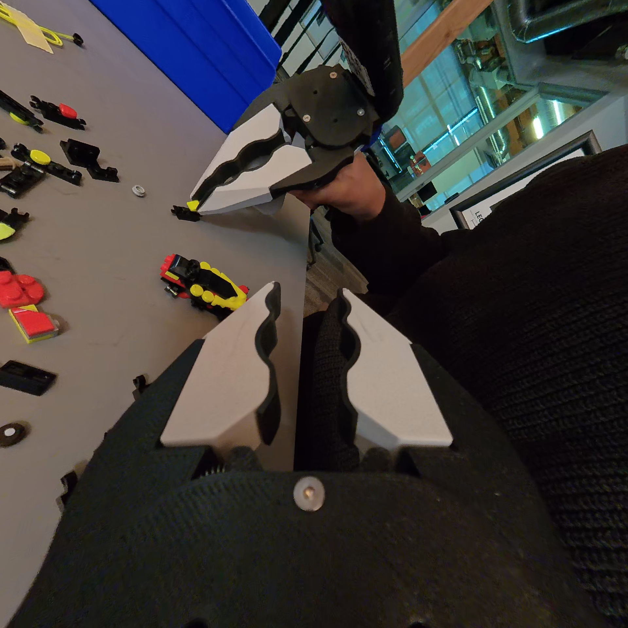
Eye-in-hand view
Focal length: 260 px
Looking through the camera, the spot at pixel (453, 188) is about 171.3 in away.
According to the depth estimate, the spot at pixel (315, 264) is 83.7 in from the camera.
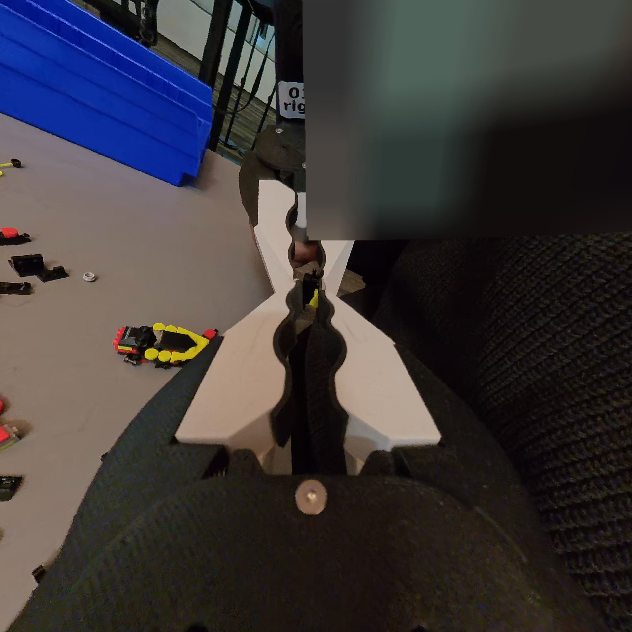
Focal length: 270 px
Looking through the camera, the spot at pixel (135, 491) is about 2.1 in away.
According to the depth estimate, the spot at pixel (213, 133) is 75.6 in from the camera.
